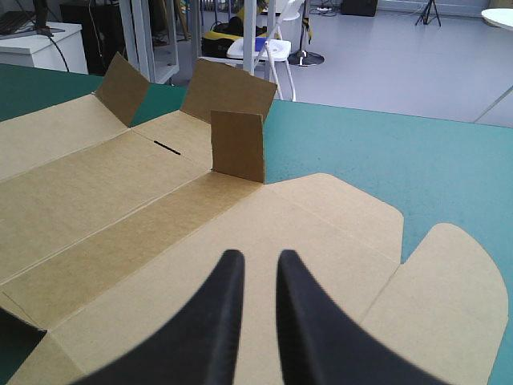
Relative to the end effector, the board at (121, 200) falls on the left.
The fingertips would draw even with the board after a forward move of 33.4 centimetres.
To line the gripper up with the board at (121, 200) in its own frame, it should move 16.4 centimetres to the left and 12.7 centimetres down.
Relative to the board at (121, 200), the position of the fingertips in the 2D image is lower.
